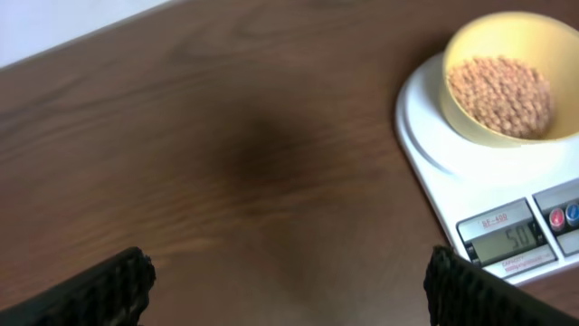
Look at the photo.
Estimate how far the display at pixel 511,240 lies from the pale-yellow bowl at pixel 526,36 in the physical scene. approximately 17.5 cm
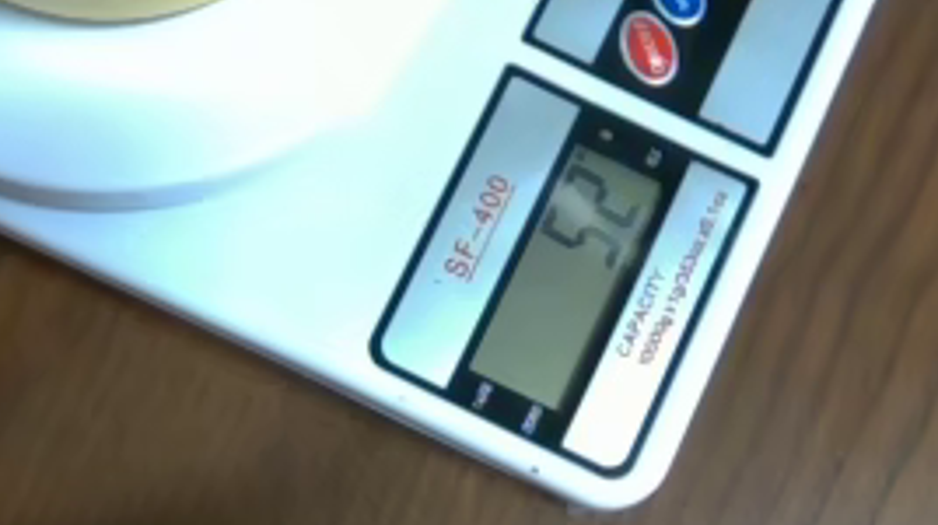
Estimate how far the red button at pixel 645,40 lies from the display at pixel 600,215 in the physical scene. approximately 3.9 cm
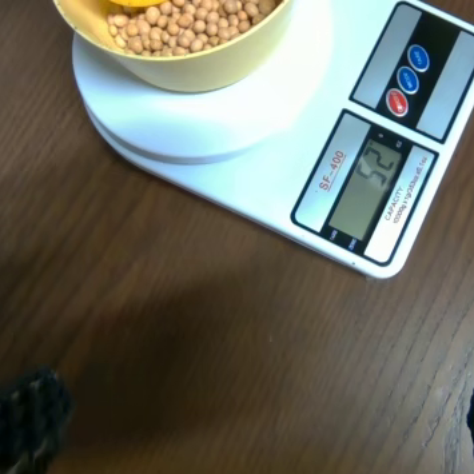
Estimate how far the red button at pixel 395,99 lies from the pale-yellow bowl at pixel 211,68 in the physical scene. approximately 10.1 cm
